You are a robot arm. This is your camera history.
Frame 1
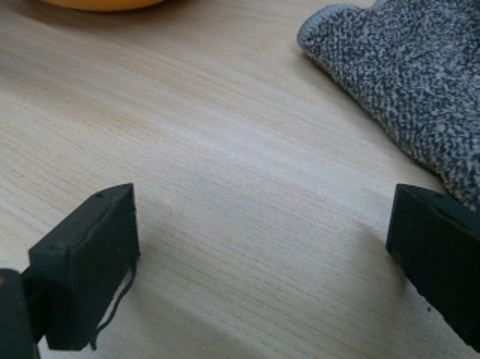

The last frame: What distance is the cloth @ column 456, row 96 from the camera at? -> 10.7 cm
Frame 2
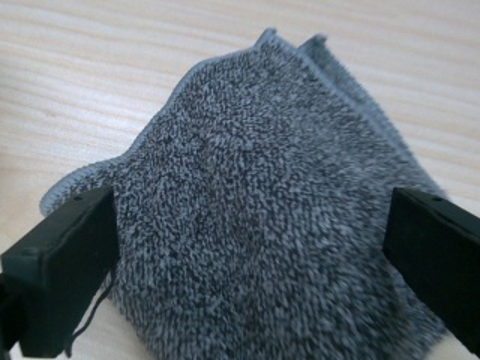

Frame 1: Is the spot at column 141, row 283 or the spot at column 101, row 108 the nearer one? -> the spot at column 141, row 283
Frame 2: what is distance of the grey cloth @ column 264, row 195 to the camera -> 10.4 cm
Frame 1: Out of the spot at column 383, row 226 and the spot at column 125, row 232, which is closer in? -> the spot at column 125, row 232
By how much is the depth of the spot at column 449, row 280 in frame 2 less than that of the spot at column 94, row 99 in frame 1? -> 6.6 cm
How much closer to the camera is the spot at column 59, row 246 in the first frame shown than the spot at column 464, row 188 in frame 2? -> 10.0 cm
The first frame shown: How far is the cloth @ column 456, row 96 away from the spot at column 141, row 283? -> 11.7 cm
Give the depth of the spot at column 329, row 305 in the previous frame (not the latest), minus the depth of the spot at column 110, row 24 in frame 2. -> -9.2 cm
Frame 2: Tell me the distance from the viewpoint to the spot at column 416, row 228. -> 7.7 cm
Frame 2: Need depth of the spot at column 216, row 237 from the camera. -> 10.0 cm
